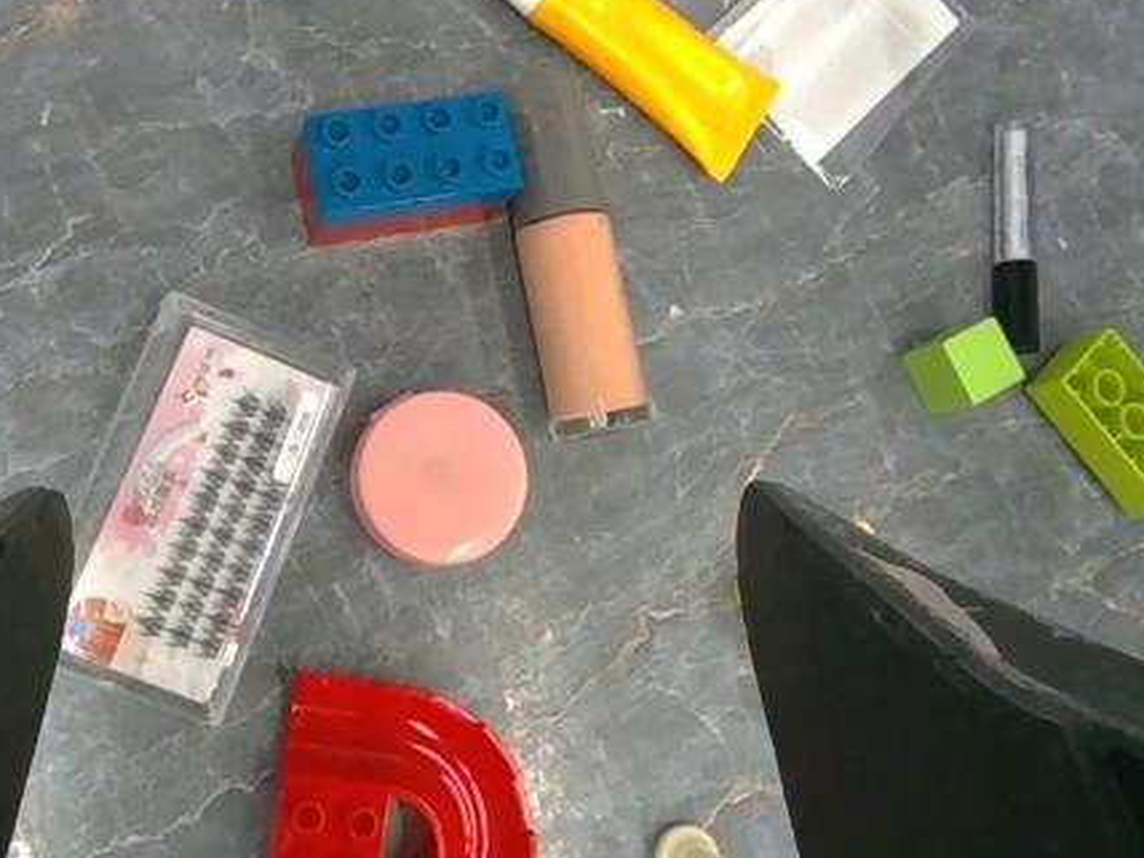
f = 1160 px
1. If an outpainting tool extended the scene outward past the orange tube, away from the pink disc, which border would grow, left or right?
right
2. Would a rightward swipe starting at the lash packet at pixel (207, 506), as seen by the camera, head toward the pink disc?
yes
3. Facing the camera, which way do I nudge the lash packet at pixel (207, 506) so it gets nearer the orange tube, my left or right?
left
